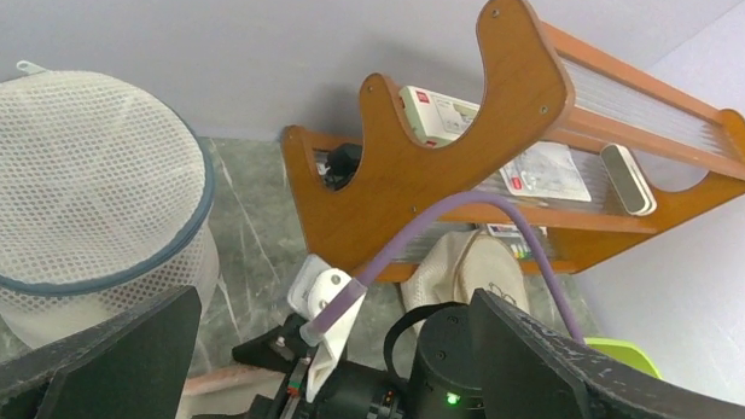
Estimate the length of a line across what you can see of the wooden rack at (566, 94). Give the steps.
True size ≈ 38.5 cm
Opposite edges: (307, 243), (653, 78)
Apparent size = √((653 - 307)² + (243 - 78)²) = 383 px
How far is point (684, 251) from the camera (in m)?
0.768
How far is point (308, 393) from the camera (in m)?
0.317
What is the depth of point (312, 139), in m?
0.582
